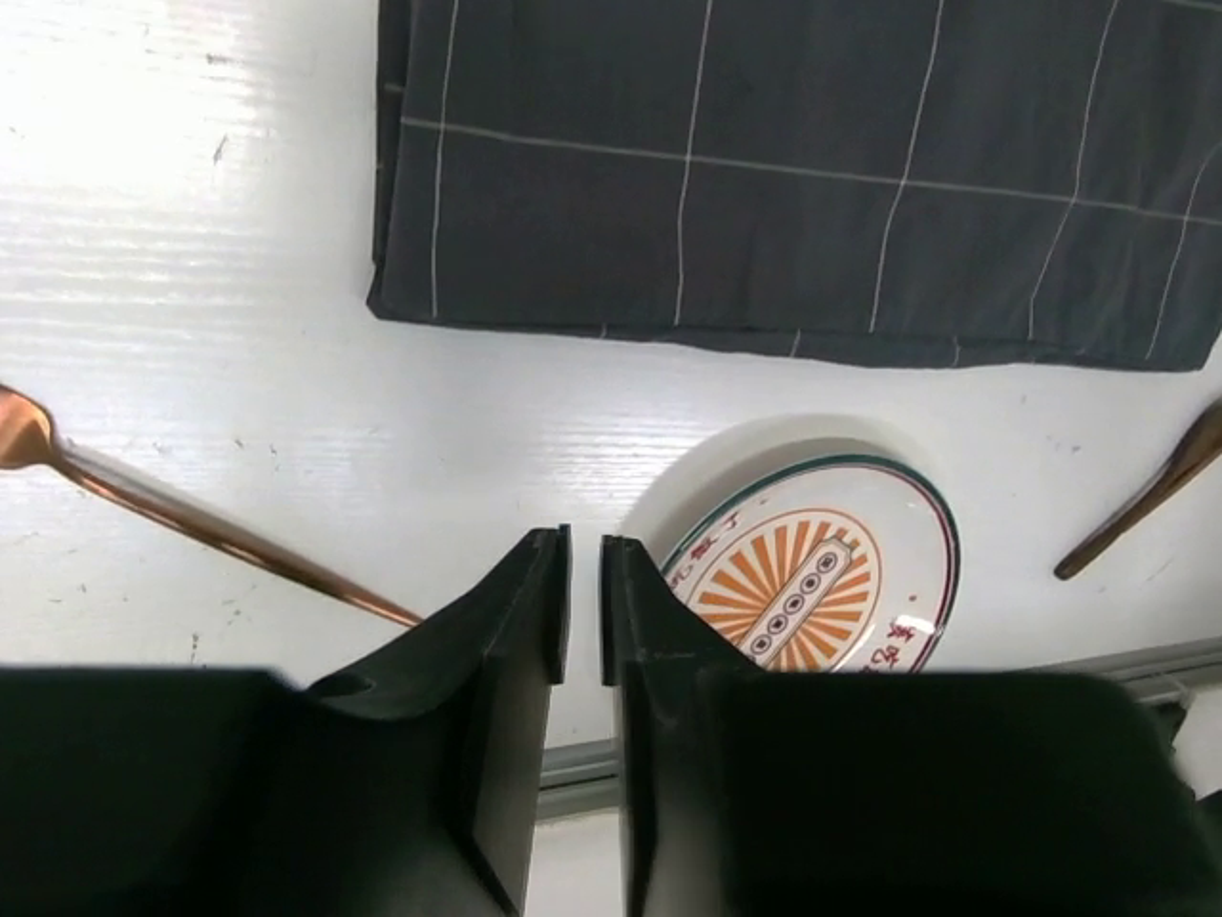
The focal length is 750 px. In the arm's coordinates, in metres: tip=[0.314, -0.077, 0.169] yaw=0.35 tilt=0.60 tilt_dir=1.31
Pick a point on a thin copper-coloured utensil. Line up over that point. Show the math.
Thin copper-coloured utensil: at (27, 428)
Where the gripper would land: (445, 357)
Offset right in the image ≈ -0.137 m
Offset up in the image ≈ -0.011 m
Image right, in the arm's axes = (cos(yaw), sin(yaw)) = (cos(0.35), sin(0.35)) = (0.939, 0.343)
Image up, in the arm's axes = (-sin(yaw), cos(yaw)) = (-0.343, 0.939)
Move = offset right × image right + offset up × image up = -0.137 × (0.939, 0.343) + (-0.011) × (-0.343, 0.939) = (-0.125, -0.057) m
Target = tip + move = (0.314, -0.077) + (-0.125, -0.057) = (0.189, -0.134) m
Length of the move = √((-0.125)² + (-0.057)²) = 0.137 m
Lined up already (within 0.02 m)? 0.137 ≥ 0.02, so no
